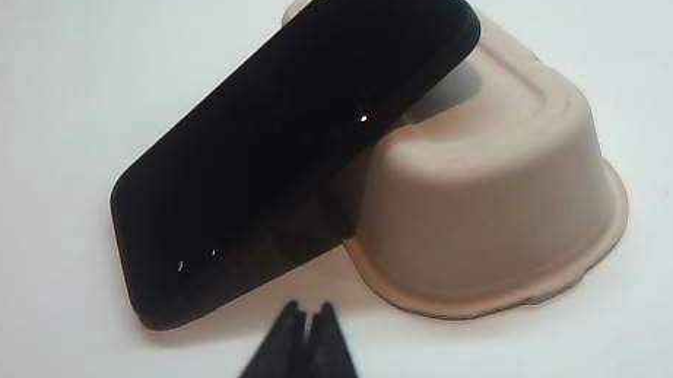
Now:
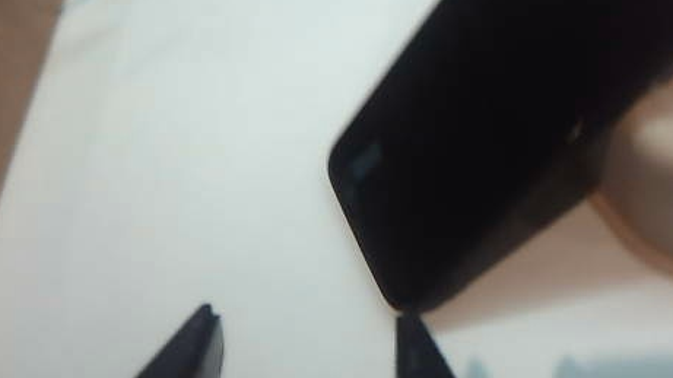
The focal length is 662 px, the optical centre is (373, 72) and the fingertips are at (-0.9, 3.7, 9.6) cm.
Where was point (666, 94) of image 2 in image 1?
[416, 128]
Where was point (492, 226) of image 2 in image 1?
[255, 225]
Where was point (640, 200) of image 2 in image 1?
[384, 222]
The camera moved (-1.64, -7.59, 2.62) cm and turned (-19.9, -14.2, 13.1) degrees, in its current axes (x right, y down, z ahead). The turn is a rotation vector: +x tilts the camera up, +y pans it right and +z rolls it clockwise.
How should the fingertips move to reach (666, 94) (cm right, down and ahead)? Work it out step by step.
Same point in image 1: (416, 128)
Lens distortion: small
Without the rotation = (416, 128) rotated by (19.9, 14.2, -13.1) degrees = (577, -141)
Shift in y = -141 − 94 = -235 px
Pixels from centre = -141 − 72 = -213 px
Depth = (focal length × move down − pixels from centre × move ahead) / shift = (662 × (-7.59) − (-213) × 2.62) / (-235) = (-5024.58 − (-558.06)) / (-235) = -4466.52 / (-235) = 19.0 cm
Right of the camera = (x − centre x) × depth / focal length = (666 − 373) × 19.0 / 662 = 8.4 cm
Down from the camera = (y − centre y) × depth / focal length = (94 − 72) × 19.0 / 662 = 0.6 cm
Offset = (right, down, depth) − fingertips = (8.4, 0.6, 19.0) − (-0.9, 3.7, 9.6) = (9.3, -3.1, 9.4) cm
Between the fingers? no
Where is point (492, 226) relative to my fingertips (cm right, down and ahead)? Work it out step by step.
Same point in image 1: (255, 225)
Lens distortion: small
Without the rotation = (255, 225) rotated by (19.9, 14.2, -13.1) degrees = (432, -4)
Shift in y = -4 − 226 = -230 px
Pixels from centre = -4 − 72 = -76 px
Depth = (focal length × move down − pixels from centre × move ahead) / shift = (662 × (-7.59) − (-76) × 2.62) / (-230) = (-5024.58 − (-199.12)) / (-230) = -4825.46 / (-230) = 21.0 cm
Right of the camera = (x − centre x) × depth / focal length = (492 − 373) × 21.0 / 662 = 3.8 cm
Down from the camera = (y − centre y) × depth / focal length = (226 − 72) × 21.0 / 662 = 4.9 cm
Offset = (right, down, depth) − fingertips = (3.8, 4.9, 21.0) − (-0.9, 3.7, 9.6) = (4.7, 1.2, 11.4) cm
Between the fingers? no
